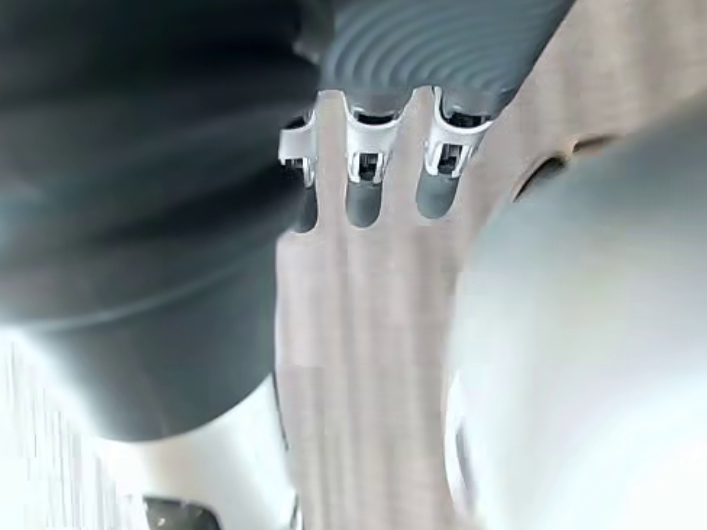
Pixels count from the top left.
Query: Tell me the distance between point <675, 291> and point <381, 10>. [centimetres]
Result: The distance of point <675, 291> from point <381, 10> is about 11.1 centimetres.
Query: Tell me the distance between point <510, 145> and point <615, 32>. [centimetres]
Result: The distance of point <510, 145> from point <615, 32> is about 16.4 centimetres.
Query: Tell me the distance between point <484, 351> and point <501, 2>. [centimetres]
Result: The distance of point <484, 351> from point <501, 2> is about 12.7 centimetres.
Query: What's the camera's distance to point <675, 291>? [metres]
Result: The z-distance from the camera to point <675, 291> is 0.124 metres.
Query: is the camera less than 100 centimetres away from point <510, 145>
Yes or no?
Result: yes
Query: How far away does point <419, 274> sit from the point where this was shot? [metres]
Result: The estimated depth of point <419, 274> from the camera is 0.663 metres.
